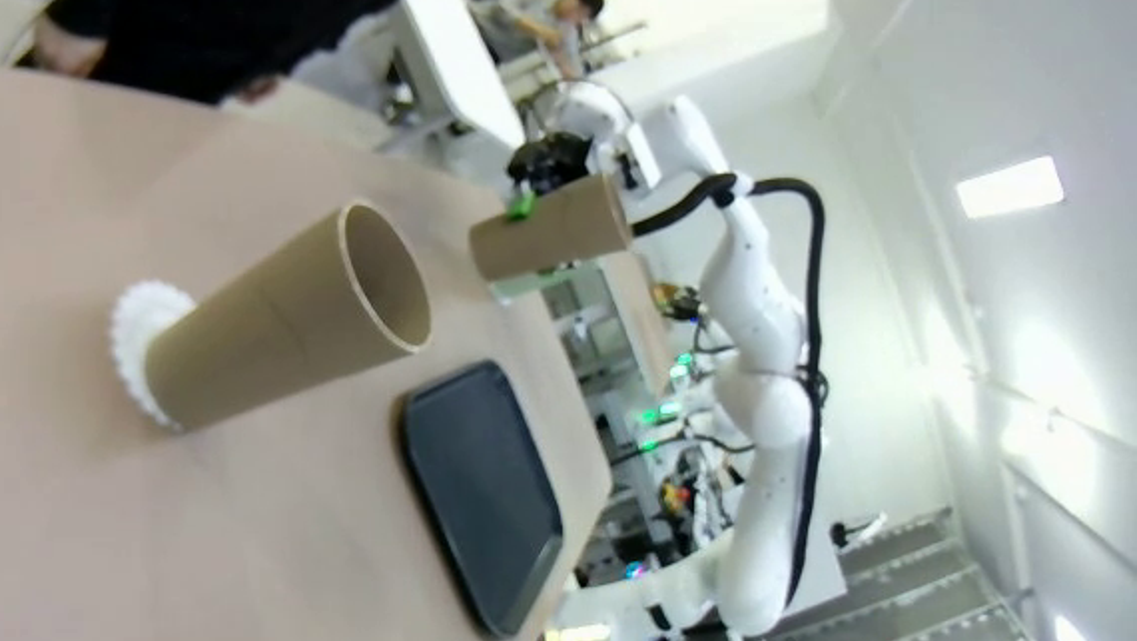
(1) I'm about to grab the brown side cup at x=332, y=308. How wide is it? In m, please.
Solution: 0.070m, roughly.
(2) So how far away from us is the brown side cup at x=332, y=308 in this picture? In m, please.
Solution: I'd estimate 0.339m.
